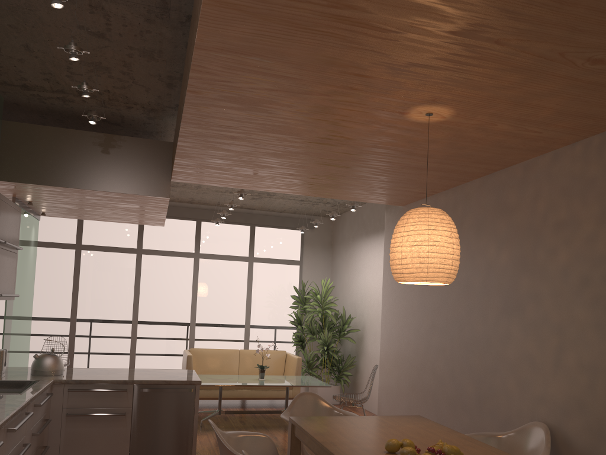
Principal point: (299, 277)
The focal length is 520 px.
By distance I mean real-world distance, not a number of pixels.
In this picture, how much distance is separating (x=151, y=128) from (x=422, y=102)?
136 inches

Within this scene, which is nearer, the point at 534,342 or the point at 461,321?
the point at 534,342

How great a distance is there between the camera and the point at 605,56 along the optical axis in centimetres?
238

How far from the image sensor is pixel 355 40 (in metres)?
2.35

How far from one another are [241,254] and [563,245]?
696 cm

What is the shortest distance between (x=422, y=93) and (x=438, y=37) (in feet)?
1.96

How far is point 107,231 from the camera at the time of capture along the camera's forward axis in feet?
30.4

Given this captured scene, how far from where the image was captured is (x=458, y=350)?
4742mm

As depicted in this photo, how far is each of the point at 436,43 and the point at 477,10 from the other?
0.29 meters

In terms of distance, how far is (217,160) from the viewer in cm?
443

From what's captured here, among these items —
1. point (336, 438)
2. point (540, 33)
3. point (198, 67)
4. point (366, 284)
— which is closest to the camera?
point (540, 33)

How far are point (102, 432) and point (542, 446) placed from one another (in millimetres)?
3385

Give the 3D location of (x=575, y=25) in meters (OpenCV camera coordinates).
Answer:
(1.14, -1.04, 2.15)

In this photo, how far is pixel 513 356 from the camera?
13.2ft

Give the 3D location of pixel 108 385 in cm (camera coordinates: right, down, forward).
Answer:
(-161, 90, 438)

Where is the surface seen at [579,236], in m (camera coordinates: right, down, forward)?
(1.86, -0.28, 3.48)

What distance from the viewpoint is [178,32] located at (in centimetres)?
353

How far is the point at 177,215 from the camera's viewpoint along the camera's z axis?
9.58m

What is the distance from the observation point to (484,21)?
2150 mm

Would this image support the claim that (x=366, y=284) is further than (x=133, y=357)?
No

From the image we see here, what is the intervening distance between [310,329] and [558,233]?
5483mm

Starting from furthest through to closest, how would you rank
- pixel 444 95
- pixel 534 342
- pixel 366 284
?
pixel 366 284 → pixel 534 342 → pixel 444 95

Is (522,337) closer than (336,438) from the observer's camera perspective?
No
